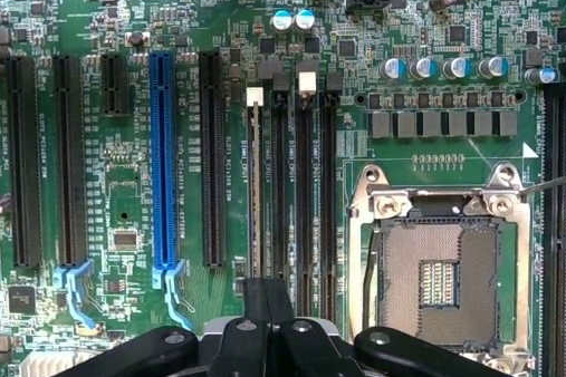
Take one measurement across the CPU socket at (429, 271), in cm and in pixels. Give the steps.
Real size ≈ 7.8 cm
Opposite edges: (346, 272), (529, 270)
Size in the image = √((529 - 346)² + (272 - 270)²) = 183 px
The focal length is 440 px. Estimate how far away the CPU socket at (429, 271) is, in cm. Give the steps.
Distance from the camera = focal length · real size / size in the image = 440 · 7.8 / 183 = 18.8 cm
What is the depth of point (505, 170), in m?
0.18
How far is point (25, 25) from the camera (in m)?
0.19
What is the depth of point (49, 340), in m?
0.20
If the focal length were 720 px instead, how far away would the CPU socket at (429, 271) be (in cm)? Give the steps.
Distance from the camera = focal length · real size / size in the image = 720 · 7.8 / 183 = 30.7 cm
